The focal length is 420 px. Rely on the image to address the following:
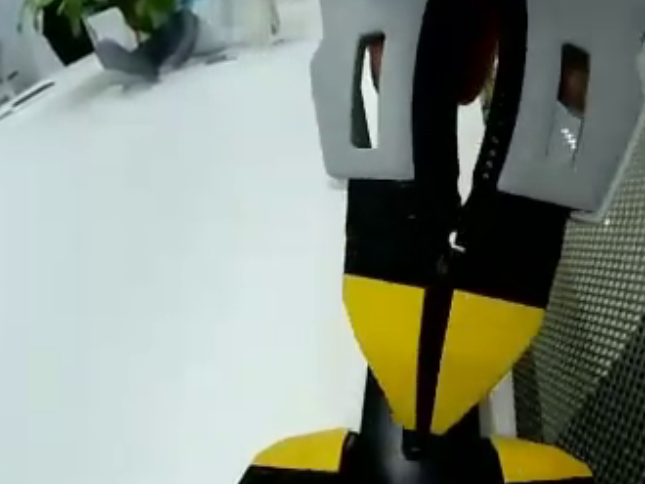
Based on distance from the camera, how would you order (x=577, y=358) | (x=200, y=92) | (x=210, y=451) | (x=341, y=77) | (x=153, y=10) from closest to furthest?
(x=341, y=77) → (x=210, y=451) → (x=577, y=358) → (x=200, y=92) → (x=153, y=10)

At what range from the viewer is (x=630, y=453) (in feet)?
0.38

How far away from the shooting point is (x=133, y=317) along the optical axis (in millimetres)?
192

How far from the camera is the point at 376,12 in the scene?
0.259 feet

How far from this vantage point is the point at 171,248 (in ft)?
0.75

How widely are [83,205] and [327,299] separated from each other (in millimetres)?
227

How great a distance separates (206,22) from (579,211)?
0.66 m

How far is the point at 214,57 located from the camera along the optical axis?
1.967ft

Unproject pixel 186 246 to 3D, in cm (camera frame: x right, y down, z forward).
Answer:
(-7.9, 0.3, 22.9)

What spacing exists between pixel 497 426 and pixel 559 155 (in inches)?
3.82

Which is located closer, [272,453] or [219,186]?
[272,453]

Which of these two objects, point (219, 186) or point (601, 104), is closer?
point (601, 104)

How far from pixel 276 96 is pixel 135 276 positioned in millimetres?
255

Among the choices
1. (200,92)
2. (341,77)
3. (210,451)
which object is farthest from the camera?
(200,92)

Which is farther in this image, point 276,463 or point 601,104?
point 276,463

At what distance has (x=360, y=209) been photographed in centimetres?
9.4

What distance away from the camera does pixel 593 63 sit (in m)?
0.06

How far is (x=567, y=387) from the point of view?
0.16m

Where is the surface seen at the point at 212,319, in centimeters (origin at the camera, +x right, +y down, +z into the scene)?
(-5.2, 3.5, 18.5)

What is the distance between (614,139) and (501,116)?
25 millimetres

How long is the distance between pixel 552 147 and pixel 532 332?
0.04 meters

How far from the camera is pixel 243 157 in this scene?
30.4cm

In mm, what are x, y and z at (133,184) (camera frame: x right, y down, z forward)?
(-151, -43, 301)
